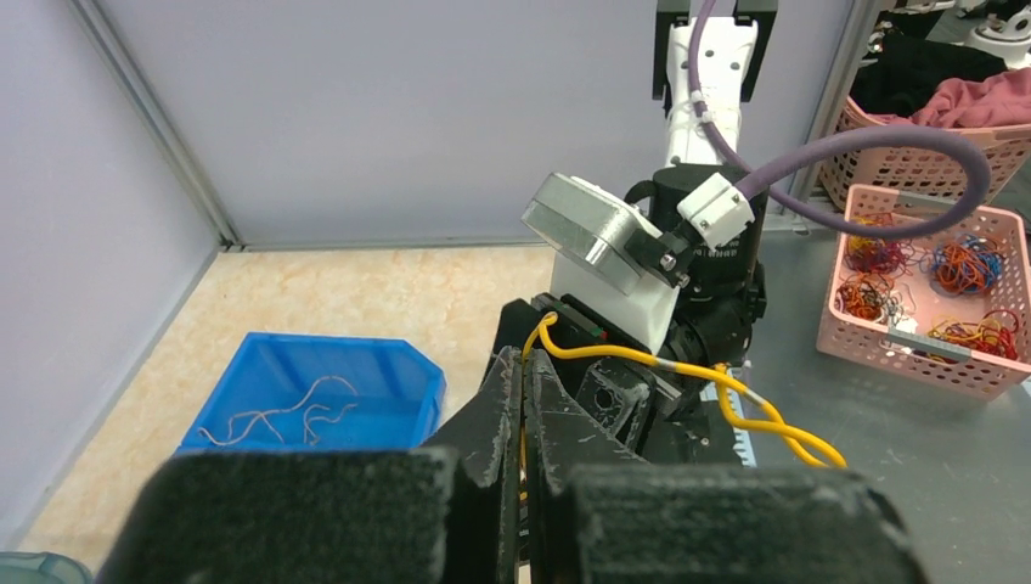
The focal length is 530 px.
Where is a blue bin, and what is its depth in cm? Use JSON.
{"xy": [384, 406], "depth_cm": 68.4}
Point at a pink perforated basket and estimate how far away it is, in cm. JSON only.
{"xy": [878, 346], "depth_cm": 62.8}
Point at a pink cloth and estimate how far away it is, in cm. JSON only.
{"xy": [990, 104], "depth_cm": 74.2}
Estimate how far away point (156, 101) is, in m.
0.803
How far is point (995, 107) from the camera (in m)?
0.734
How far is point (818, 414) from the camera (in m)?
0.628
